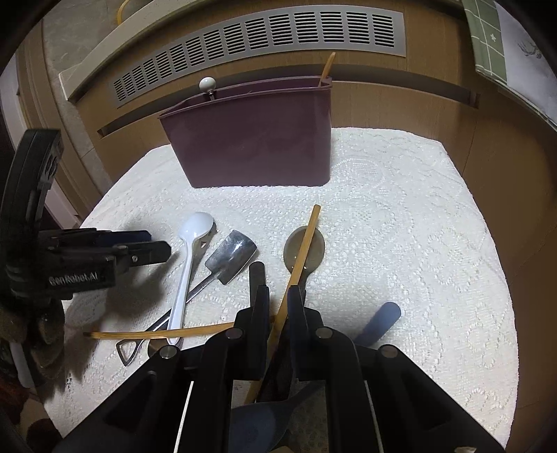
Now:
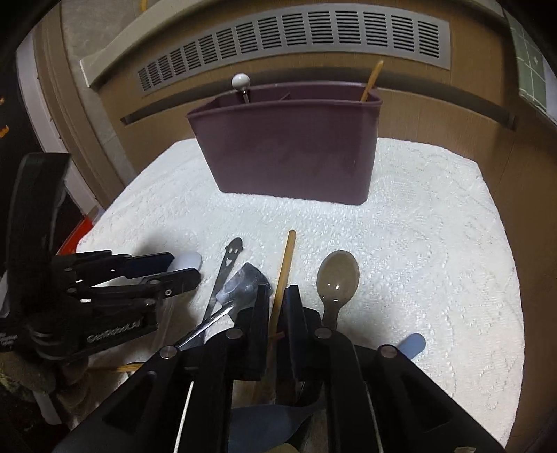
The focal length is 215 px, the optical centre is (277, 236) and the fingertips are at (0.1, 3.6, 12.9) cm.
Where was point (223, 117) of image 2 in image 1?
[191, 114]
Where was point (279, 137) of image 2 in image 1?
[243, 129]
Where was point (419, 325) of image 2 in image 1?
[391, 287]
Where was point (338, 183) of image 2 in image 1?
[300, 166]
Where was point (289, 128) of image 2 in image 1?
[250, 118]
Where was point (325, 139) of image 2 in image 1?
[283, 125]
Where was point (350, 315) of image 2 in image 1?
[318, 281]
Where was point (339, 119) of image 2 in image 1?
[294, 104]
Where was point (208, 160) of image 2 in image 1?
[180, 158]
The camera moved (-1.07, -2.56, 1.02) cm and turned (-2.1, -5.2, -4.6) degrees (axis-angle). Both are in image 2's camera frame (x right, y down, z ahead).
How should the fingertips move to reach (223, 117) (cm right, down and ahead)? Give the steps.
Match in image 1: (191, 114)
Lens distortion: too large to triangulate
Depth ≈ 17.1 cm
Right of the camera ≈ -5.0 cm
Down from the camera ≈ -10.9 cm
Offset = (right, down, depth) - fingertips = (-5.0, -10.9, 17.1) - (0.1, 3.6, 12.9) = (-5.1, -14.5, 4.2) cm
Between the fingers? no
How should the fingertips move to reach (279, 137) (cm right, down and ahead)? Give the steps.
Match in image 1: (243, 129)
Lens distortion: too large to triangulate
Depth ≈ 17.2 cm
Right of the camera ≈ 0.2 cm
Down from the camera ≈ -8.6 cm
Offset = (right, down, depth) - fingertips = (0.2, -8.6, 17.2) - (0.1, 3.6, 12.9) = (0.1, -12.2, 4.3) cm
Between the fingers? no
